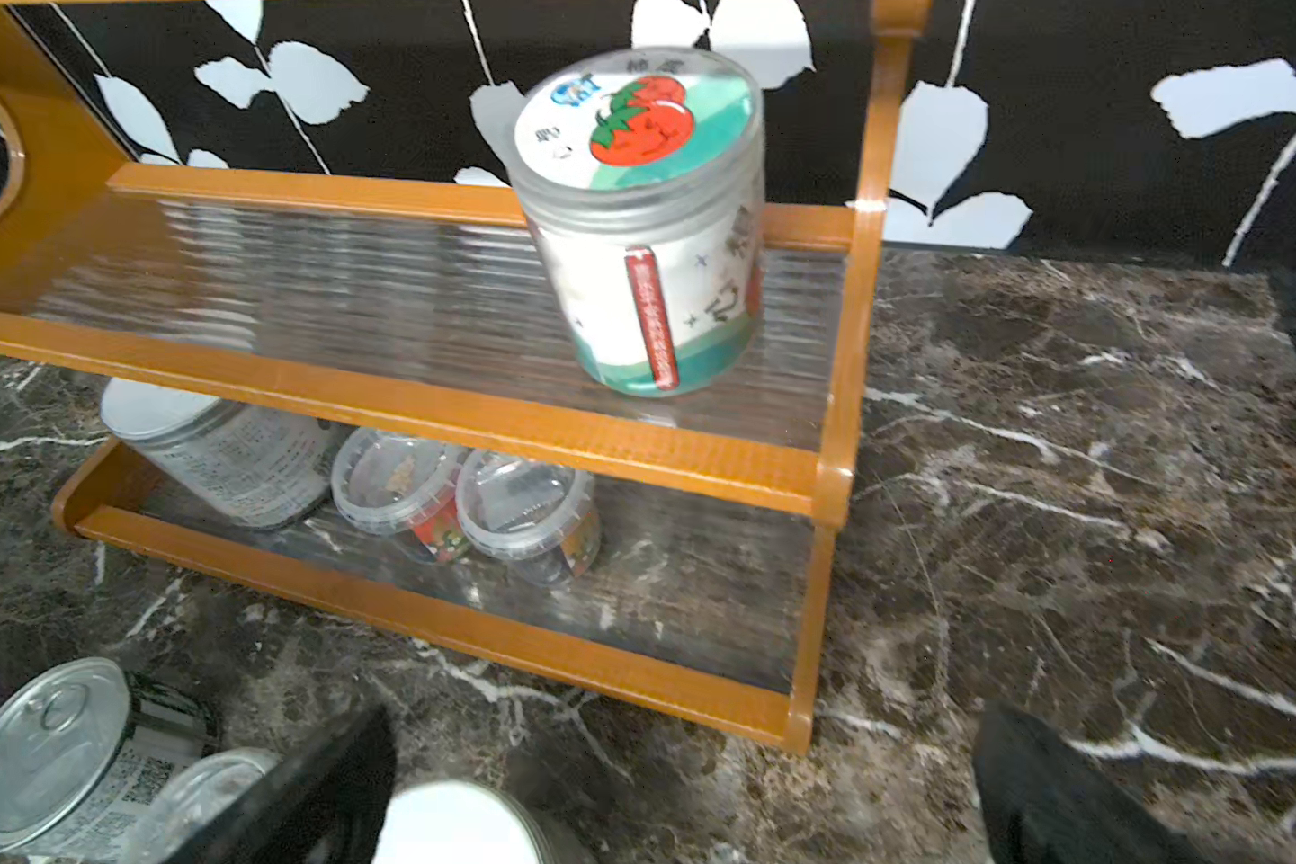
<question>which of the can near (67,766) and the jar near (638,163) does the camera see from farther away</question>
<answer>The can.</answer>
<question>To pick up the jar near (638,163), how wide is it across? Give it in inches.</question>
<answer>Approx. 2.9 inches.</answer>
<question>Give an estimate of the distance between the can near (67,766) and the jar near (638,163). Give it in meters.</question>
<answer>Approx. 0.358 meters.</answer>
